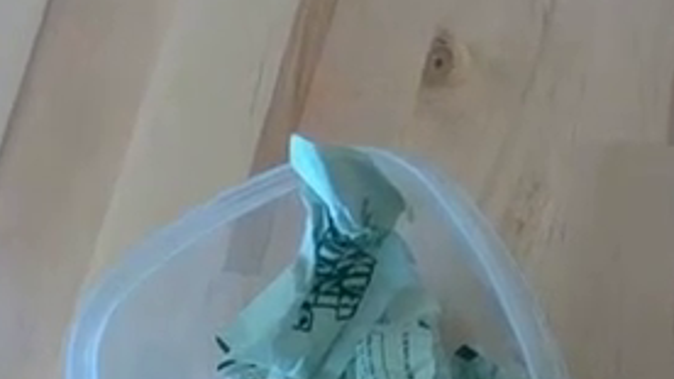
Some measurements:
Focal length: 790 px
Prompt: I'd like the distance from the camera to the surface at x=499, y=184. Measure in meters. Just the number.
Response: 0.20

Prompt: Please report the distance between the lens and the surface at x=181, y=55. Measure in meters. Just the number.
Response: 0.25

Prompt: Measure how far the surface at x=655, y=172 and the surface at x=181, y=55 are from each other. Measure in meters. Just the number.
Response: 0.14

Prompt: Find the depth of the surface at x=40, y=8. Measure in meters. Just the number.
Response: 0.28

Prompt: How far is the surface at x=40, y=8 away from the surface at x=240, y=172 in meters? Just the number.
Response: 0.11

